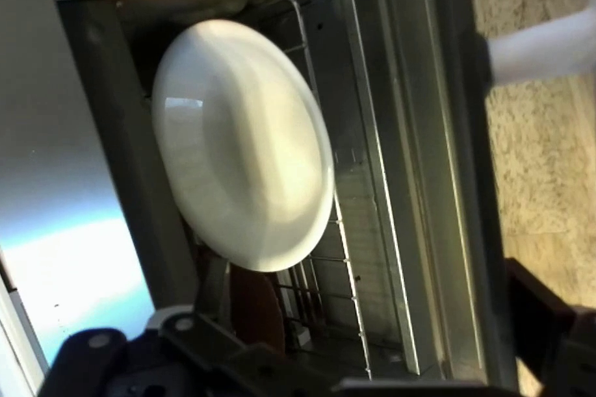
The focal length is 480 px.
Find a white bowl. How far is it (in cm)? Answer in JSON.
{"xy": [243, 146], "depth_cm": 29.6}
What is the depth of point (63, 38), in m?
0.172
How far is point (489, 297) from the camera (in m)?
0.157
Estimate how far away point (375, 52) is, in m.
0.276
